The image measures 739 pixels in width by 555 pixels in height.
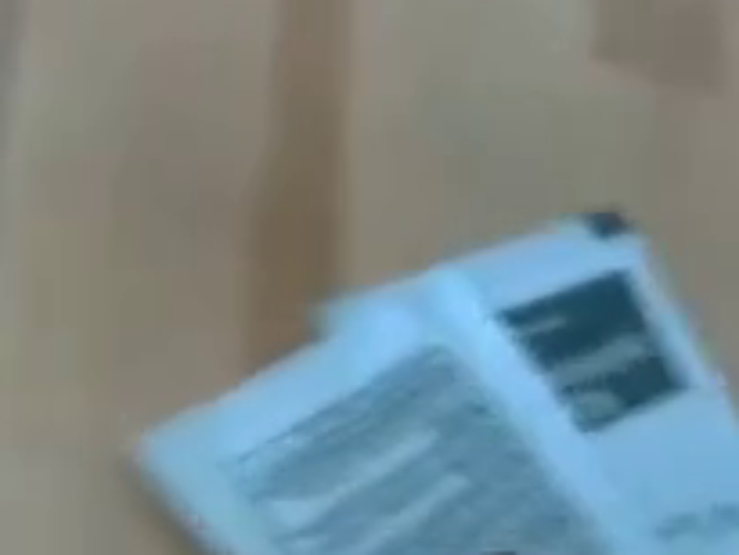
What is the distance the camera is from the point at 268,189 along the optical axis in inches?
6.07

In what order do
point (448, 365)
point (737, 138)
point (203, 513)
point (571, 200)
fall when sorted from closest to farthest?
point (203, 513), point (448, 365), point (571, 200), point (737, 138)

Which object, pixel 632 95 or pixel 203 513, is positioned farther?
pixel 632 95

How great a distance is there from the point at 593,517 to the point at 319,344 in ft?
0.141

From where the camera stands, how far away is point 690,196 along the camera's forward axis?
18.7 centimetres

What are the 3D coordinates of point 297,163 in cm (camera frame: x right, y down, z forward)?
(-0.9, -1.5, 15.8)

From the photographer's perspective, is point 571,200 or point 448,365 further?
point 571,200

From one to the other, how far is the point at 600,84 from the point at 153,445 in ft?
0.319

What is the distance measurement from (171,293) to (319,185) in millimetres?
27

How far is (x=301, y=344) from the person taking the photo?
0.478 ft

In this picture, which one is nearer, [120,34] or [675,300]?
[120,34]

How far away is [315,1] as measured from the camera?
171 mm

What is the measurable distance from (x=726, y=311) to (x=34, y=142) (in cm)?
10.4

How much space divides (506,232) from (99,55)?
5.9cm

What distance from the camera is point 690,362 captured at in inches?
6.72

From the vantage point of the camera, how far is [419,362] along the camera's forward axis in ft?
0.497

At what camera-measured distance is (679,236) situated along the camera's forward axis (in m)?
0.183

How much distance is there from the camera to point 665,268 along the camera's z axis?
0.178m

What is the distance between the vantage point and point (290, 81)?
0.536ft

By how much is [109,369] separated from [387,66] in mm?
64

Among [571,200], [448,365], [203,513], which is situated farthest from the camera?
[571,200]

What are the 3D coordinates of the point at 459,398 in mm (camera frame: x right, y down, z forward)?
(12, 16, 151)

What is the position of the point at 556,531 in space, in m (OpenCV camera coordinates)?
(0.024, 0.033, 0.148)
